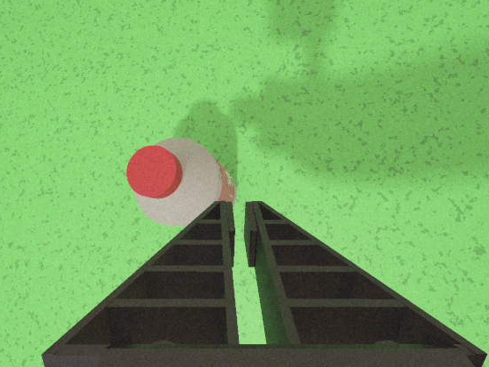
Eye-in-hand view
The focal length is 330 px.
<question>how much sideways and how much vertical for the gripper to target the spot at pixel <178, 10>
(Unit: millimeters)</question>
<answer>left by 46, then up by 75</answer>
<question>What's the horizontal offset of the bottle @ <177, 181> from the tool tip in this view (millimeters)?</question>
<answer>left by 29</answer>
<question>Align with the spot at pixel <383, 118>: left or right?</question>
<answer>right</answer>
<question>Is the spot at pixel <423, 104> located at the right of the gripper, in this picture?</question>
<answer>Yes.</answer>
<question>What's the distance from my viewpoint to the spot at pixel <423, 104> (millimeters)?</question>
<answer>308</answer>
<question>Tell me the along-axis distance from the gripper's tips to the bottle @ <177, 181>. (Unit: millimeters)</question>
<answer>72</answer>
